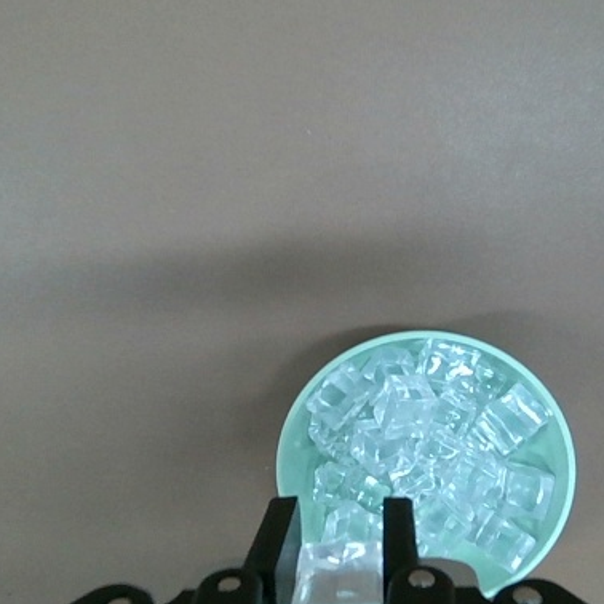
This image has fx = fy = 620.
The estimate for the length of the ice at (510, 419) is 34 millimetres.
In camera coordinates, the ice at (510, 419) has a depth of 284 millimetres.
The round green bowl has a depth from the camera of 281 millimetres.
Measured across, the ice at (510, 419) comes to 24 millimetres.
